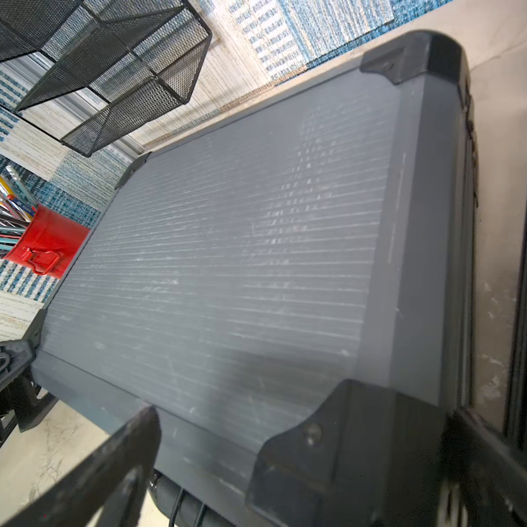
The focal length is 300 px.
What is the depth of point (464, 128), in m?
0.130
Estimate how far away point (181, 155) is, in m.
0.262
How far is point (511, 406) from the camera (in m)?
0.126
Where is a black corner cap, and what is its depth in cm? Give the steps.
Pixel: (423, 52)
Endpoints: (363, 56), (465, 59)
Size in the image = √((465 − 363)² + (59 − 56)²) = 102 px
Real size ≈ 5.1 cm
Depth = focal length × real size / size in the image = 300 × 5.1 / 102 = 15.0 cm
